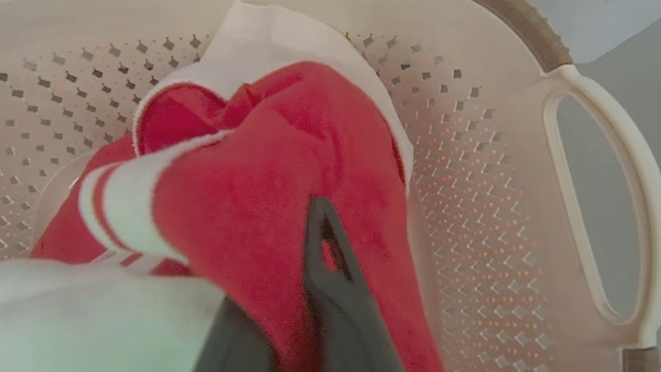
Pixel (480, 357) is how far from the camera?
around 22.6 centimeters
Determine whether pixel (544, 204) is positioned at a distance of less than 40 centimeters from the camera. Return a boolean.
true
what's the real distance pixel (457, 335) to pixel (529, 48)
around 14.2 centimeters
At what distance from the camera does pixel (529, 48) appear?
around 18.8 centimeters
Q: distance between pixel (651, 282) and pixel (630, 307)?
around 1.6 centimeters
For this image, is the camera closer to pixel (457, 335) or not, when compared with pixel (630, 307)? Return a boolean.
false
I'd like to know the distance between pixel (488, 289) and pixel (480, 357).
around 3.2 centimeters
Pixel (488, 289) and pixel (651, 282): which one is nearer to the camera?
pixel (651, 282)
